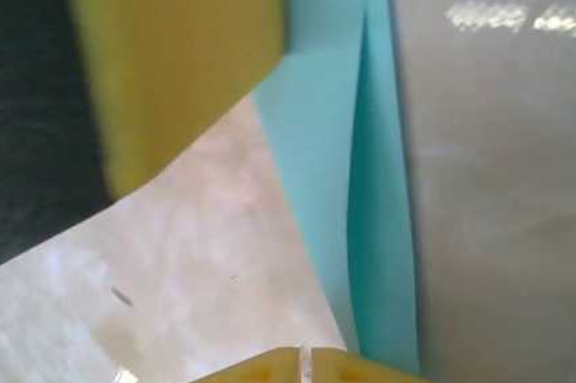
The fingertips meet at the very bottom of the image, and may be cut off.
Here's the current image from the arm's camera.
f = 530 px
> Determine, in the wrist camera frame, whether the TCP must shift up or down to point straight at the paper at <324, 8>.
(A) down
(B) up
B
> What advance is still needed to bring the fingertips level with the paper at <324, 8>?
0.7 inches
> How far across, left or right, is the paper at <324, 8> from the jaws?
right 0.1 inches
